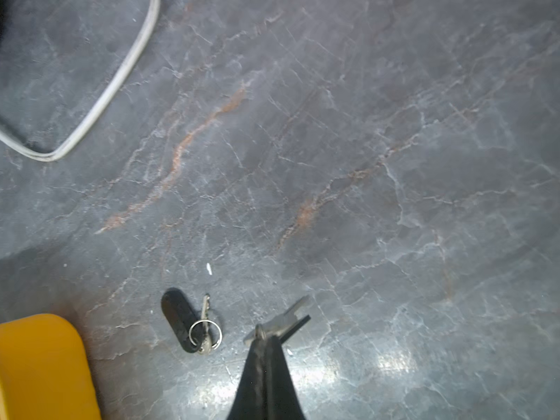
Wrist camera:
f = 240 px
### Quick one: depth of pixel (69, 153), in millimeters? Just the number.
207

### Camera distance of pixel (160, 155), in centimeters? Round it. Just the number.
19

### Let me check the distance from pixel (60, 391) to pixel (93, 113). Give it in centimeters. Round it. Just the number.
21

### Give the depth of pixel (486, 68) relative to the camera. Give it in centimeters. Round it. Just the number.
16

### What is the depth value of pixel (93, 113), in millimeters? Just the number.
198

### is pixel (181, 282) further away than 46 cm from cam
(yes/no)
No.

